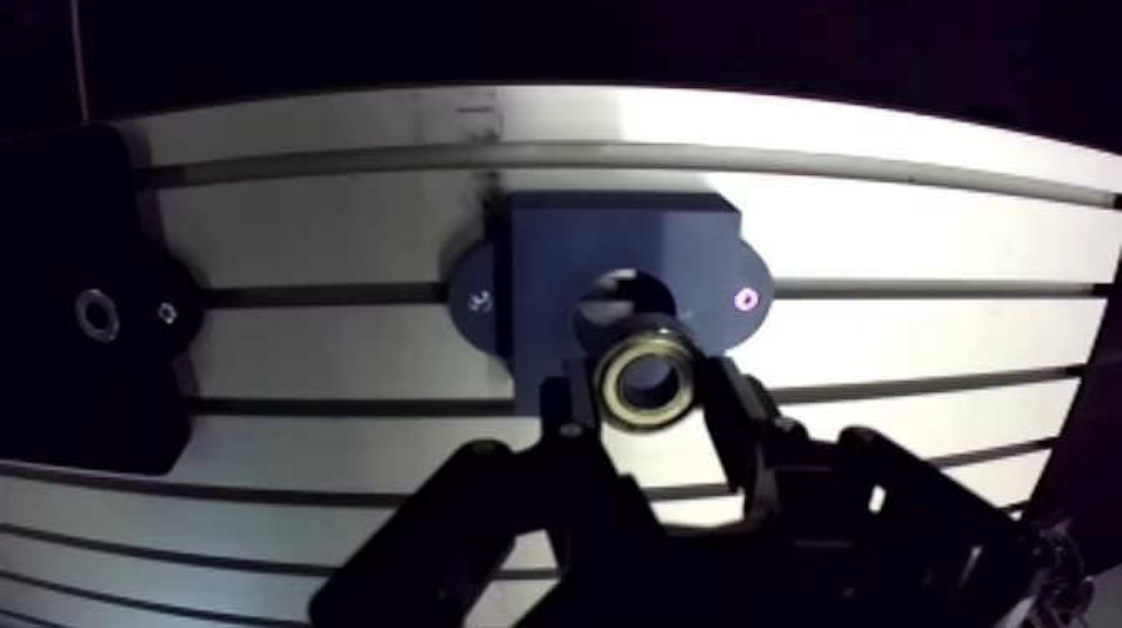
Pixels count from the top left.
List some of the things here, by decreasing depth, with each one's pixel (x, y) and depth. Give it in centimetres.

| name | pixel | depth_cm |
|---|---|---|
| black plastic part | [70, 398] | 23.3 |
| blue block with hole | [516, 298] | 20.5 |

